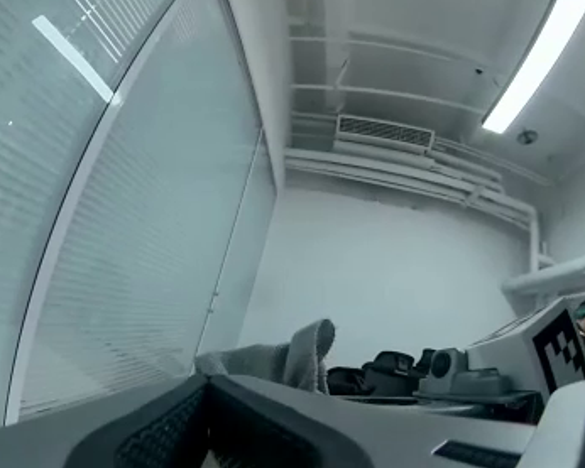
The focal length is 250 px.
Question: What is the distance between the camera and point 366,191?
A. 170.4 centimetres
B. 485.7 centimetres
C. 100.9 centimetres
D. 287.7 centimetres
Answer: D

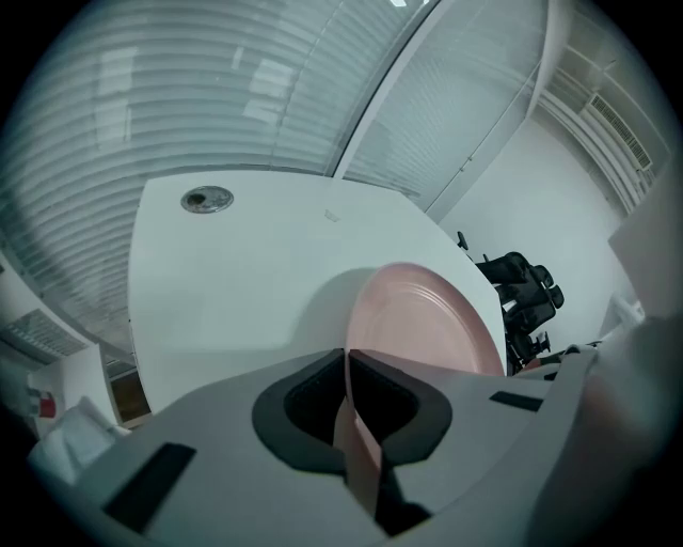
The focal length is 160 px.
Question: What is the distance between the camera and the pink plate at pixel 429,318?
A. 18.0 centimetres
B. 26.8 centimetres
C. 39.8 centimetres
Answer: A

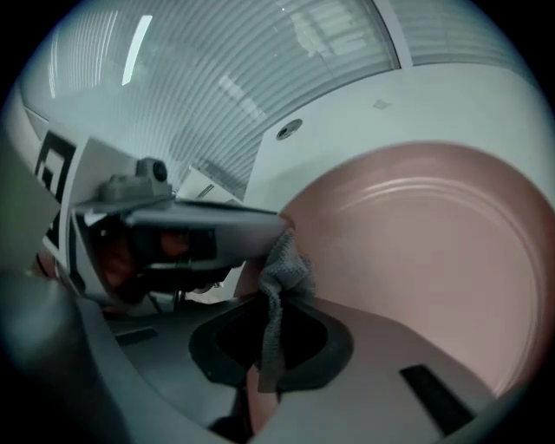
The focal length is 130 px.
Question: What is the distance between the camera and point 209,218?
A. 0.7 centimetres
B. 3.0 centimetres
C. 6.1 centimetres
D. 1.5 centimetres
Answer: C

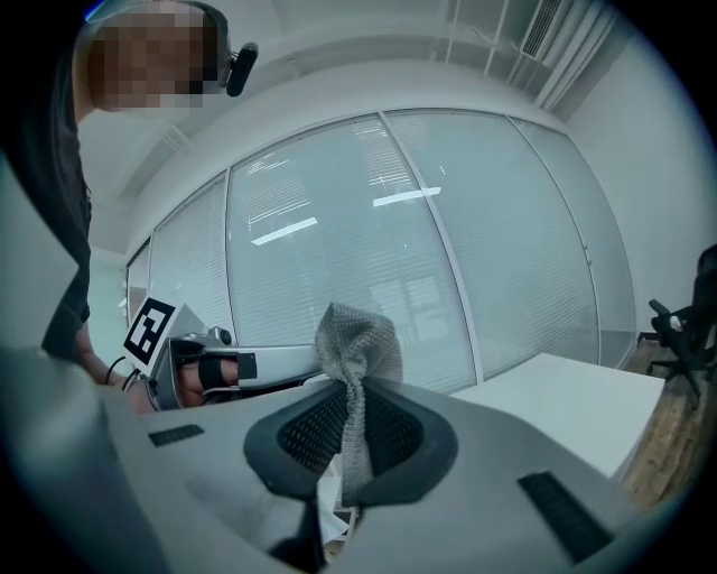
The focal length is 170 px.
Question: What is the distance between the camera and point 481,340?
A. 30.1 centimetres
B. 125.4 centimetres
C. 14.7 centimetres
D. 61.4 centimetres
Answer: D

